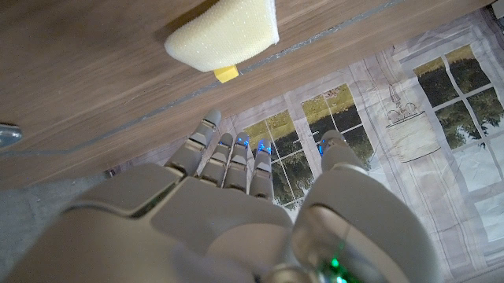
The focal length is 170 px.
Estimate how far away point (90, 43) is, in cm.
13.6
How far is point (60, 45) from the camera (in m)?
0.129
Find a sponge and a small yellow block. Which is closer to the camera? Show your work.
Sponge: pixel (224, 35), depth ≈ 15.8 cm
Small yellow block: pixel (227, 72), depth ≈ 21.8 cm
Compare the depths: 15.8 < 21.8
Closer: sponge
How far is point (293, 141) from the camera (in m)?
0.543
